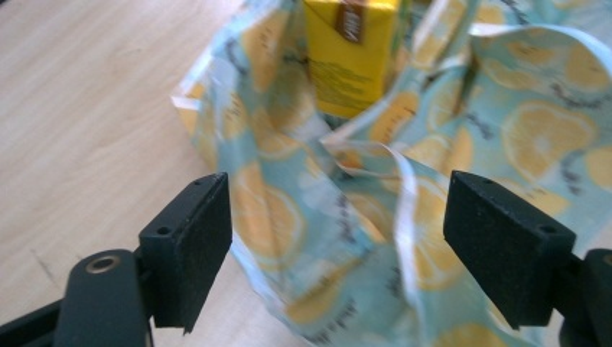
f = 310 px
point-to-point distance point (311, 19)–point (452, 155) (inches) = 4.5
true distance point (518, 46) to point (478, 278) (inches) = 6.3
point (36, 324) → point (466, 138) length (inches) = 8.1
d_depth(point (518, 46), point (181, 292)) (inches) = 4.4
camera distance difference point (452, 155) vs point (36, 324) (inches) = 5.2
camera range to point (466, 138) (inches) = 7.5
